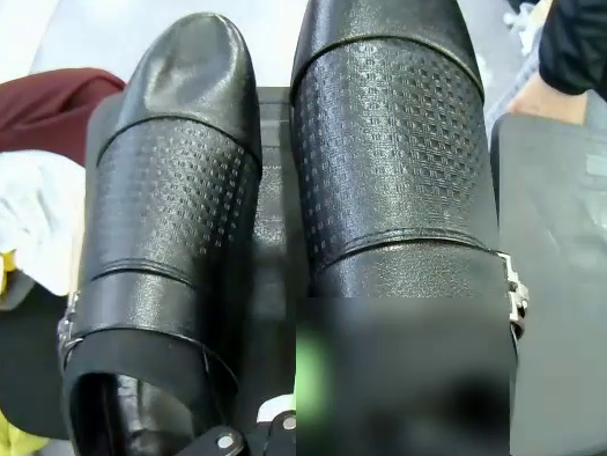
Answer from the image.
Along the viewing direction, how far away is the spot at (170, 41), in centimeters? roughly 19.0 centimeters
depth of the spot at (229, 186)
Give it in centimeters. roughly 17.3 centimeters
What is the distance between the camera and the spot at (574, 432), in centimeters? roughly 23.3 centimeters
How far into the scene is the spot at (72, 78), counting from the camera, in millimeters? roughly 511 millimeters
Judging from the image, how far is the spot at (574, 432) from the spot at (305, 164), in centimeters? roughly 27.3 centimeters
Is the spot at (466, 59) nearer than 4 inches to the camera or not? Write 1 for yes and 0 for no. 0
